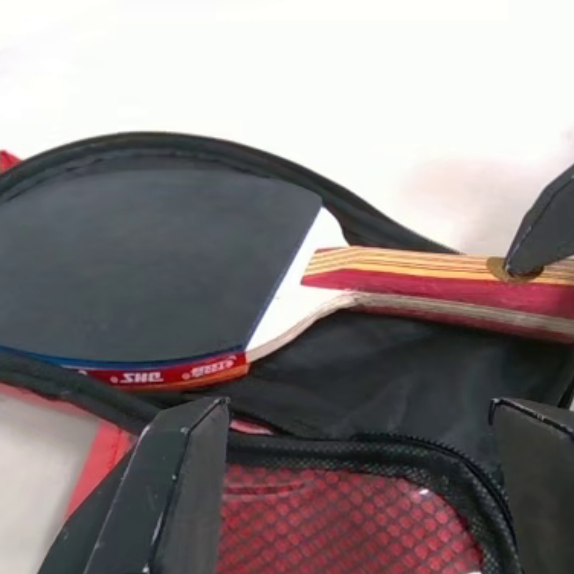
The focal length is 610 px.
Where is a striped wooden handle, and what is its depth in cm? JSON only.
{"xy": [446, 287], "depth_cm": 21.4}
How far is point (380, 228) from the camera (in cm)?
26.9
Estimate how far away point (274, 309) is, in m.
0.215
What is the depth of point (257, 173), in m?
0.287
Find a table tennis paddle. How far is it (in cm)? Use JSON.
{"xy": [132, 278], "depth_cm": 22.1}
